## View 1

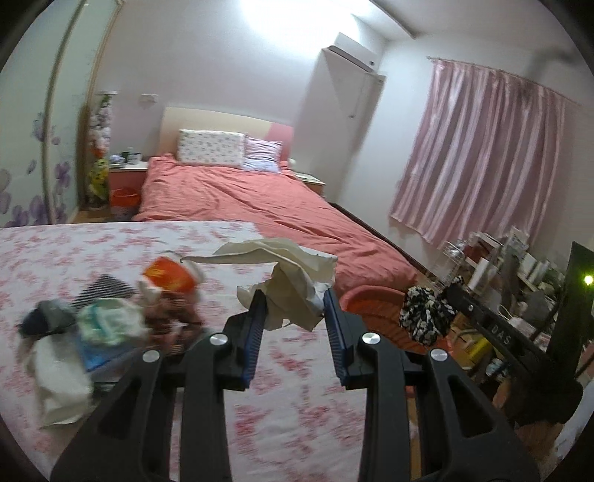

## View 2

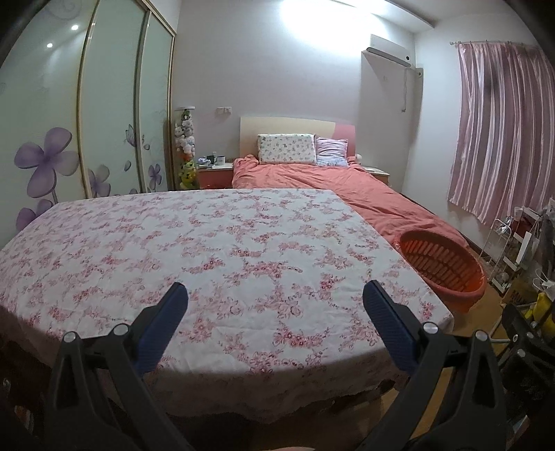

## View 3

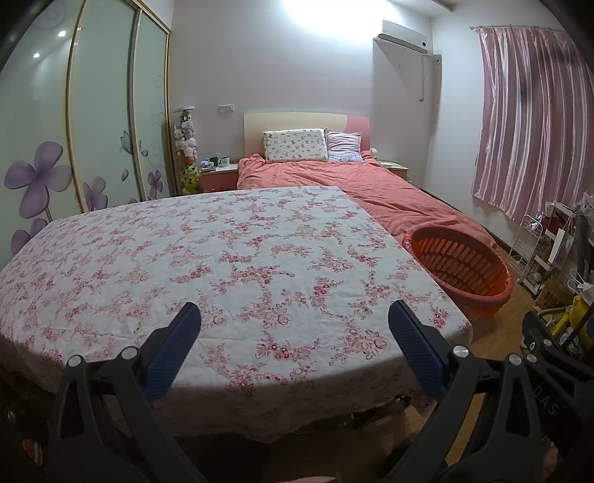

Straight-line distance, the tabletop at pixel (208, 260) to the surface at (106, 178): 1.4 m.
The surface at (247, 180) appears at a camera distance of 1.7 m.
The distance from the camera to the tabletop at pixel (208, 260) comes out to 0.3 m.
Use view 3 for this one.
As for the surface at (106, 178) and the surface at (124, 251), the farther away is the surface at (106, 178).
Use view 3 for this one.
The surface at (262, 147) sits 2.3 m from the camera.
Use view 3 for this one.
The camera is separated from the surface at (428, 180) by 2.9 m.
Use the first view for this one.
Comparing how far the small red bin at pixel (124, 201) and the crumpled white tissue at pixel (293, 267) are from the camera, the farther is the small red bin.
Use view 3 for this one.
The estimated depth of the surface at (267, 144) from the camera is 2.2 m.
